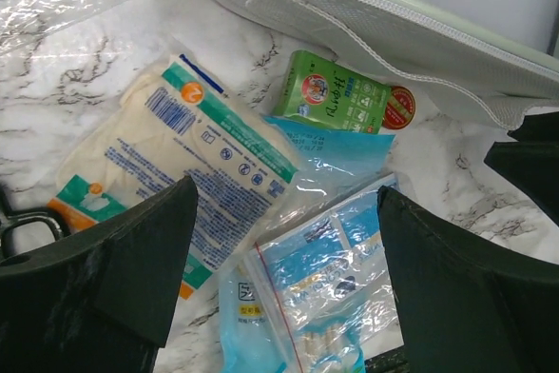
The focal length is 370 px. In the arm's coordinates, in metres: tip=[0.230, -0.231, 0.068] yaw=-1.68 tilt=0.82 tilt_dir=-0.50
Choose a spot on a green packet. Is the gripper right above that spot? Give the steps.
Green packet: pixel (324, 94)
Where the gripper would land: (255, 178)
Offset right in the picture: about 0.036 m
Offset up in the picture: about 0.041 m
Picture right, in the arm's axes = (cos(yaw), sin(yaw)) = (cos(-1.68), sin(-1.68)) = (-0.109, -0.994)
Picture up, in the arm's axes = (-sin(yaw), cos(yaw)) = (0.994, -0.109)
Move = offset right * picture right + offset up * picture up = 0.036 * (-0.109, -0.994) + 0.041 * (0.994, -0.109) = (0.037, -0.040) m
Goal = tip + move = (0.230, -0.231) + (0.037, -0.040) = (0.267, -0.271) m
Length of the move = sqrt(0.037^2 + (-0.040)^2) = 0.054 m
Lined up (within 0.02 m)? 0.054 >= 0.02, so no
